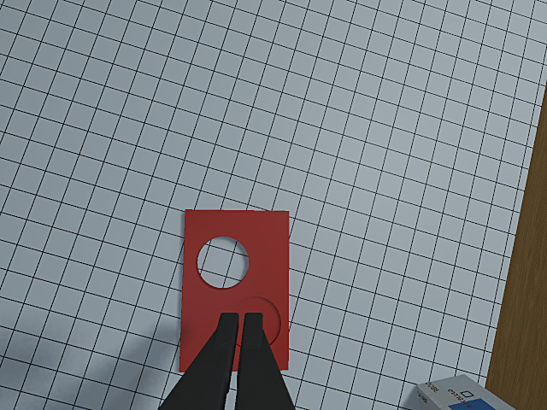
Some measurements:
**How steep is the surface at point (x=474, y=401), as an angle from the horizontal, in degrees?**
90

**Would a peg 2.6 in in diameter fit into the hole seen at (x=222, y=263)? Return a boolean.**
false

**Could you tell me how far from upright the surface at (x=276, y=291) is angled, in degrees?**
90

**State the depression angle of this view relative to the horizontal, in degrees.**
84

